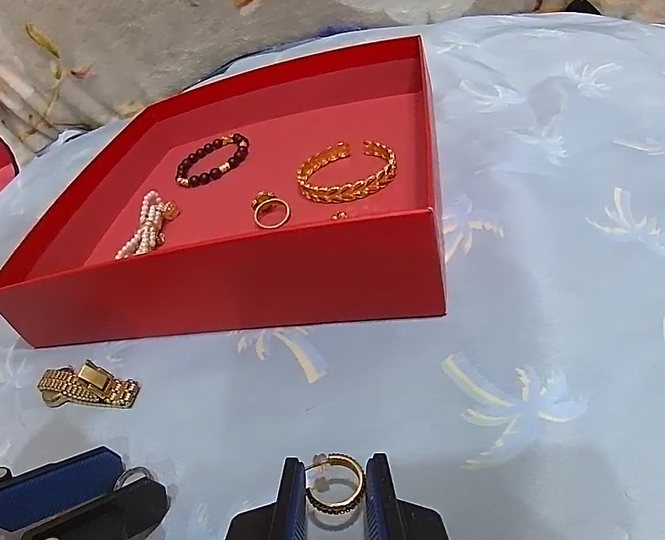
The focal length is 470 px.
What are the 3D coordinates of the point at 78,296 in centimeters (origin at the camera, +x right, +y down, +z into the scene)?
(-12.1, 0.8, 20.0)

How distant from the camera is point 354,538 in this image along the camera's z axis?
4.68 inches

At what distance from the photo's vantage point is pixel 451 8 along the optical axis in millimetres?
444

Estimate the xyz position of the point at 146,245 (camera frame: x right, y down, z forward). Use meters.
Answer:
(-0.110, -0.018, 0.265)

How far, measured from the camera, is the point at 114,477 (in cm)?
15.0

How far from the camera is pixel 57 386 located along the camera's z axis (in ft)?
0.654

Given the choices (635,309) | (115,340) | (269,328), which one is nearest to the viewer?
(635,309)

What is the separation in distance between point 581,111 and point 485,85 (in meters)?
0.075

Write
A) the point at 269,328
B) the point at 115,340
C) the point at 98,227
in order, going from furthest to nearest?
the point at 98,227 > the point at 115,340 > the point at 269,328

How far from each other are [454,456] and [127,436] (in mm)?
130

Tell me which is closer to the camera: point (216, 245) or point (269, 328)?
point (216, 245)

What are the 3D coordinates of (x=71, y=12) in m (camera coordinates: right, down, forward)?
(-0.320, -0.343, 0.459)

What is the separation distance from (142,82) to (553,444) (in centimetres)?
61.3

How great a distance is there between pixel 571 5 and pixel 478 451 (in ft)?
1.628

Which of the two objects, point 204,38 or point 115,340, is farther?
point 204,38

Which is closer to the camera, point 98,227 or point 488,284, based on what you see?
point 488,284

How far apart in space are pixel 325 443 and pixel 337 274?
6.0cm

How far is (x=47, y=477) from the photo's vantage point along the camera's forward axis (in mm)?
125

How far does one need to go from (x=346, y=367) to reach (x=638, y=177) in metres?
0.197

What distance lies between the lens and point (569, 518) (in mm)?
105

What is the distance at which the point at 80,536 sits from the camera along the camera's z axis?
0.103 meters

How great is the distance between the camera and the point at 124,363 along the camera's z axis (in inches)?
8.11

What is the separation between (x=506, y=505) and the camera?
0.375 ft
